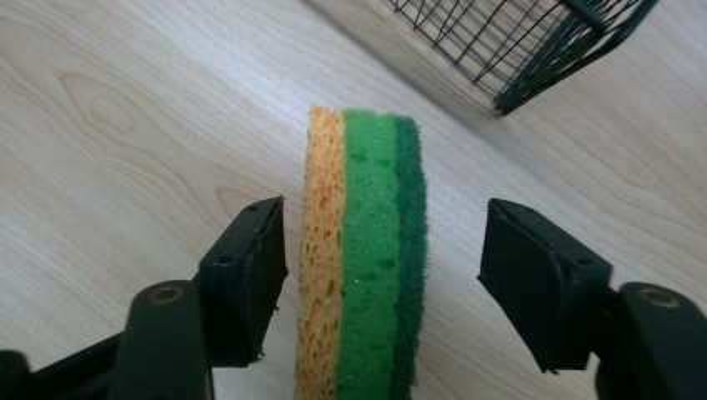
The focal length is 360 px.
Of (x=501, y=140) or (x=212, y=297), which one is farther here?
(x=501, y=140)

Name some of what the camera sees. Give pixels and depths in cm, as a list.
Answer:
- sponge (362, 257): 7.8 cm

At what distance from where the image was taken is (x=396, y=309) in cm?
7.7

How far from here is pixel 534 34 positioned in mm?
182

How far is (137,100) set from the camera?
18.0 cm

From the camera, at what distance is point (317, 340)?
0.256ft

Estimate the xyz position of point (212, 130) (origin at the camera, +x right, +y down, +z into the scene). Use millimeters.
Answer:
(-70, -34, 180)

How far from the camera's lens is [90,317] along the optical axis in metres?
0.17

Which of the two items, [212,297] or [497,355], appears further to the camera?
[497,355]

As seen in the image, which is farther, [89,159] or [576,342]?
[89,159]

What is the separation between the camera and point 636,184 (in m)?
0.18

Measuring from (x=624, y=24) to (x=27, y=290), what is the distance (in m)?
0.27

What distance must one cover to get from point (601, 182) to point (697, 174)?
0.160 feet

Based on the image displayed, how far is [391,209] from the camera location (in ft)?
0.26

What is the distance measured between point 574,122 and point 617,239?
0.06 meters

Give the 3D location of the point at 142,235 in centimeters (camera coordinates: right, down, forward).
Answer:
(-10.3, 1.8, 17.6)

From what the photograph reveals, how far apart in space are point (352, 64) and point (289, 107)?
0.04 m

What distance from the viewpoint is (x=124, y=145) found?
179 millimetres
